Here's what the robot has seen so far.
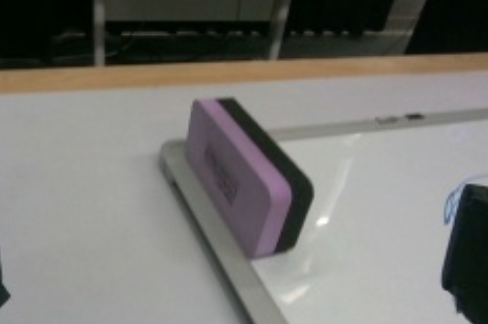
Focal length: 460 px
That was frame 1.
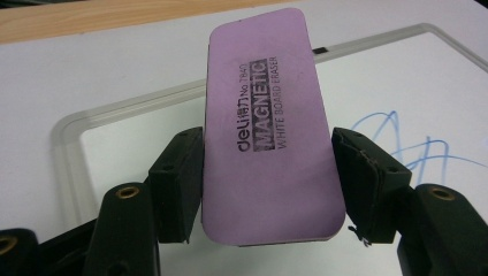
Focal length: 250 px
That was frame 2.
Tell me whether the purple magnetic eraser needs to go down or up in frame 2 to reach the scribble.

up

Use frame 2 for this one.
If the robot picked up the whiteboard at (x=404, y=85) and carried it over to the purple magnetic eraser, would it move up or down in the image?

down

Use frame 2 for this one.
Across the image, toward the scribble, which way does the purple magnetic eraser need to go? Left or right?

right

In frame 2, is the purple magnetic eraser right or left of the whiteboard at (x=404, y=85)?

left

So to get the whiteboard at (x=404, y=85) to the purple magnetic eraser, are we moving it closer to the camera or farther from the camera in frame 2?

closer

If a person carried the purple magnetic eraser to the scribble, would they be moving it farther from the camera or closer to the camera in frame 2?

farther

